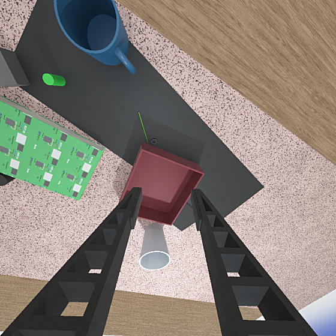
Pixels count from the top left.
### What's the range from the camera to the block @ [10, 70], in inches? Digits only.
10.2

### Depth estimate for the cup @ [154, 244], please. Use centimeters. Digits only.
42.6

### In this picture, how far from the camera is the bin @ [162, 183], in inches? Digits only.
17.1

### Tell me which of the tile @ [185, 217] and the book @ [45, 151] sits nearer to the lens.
book

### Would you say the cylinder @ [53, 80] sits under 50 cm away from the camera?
yes

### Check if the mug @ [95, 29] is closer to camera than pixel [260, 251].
yes

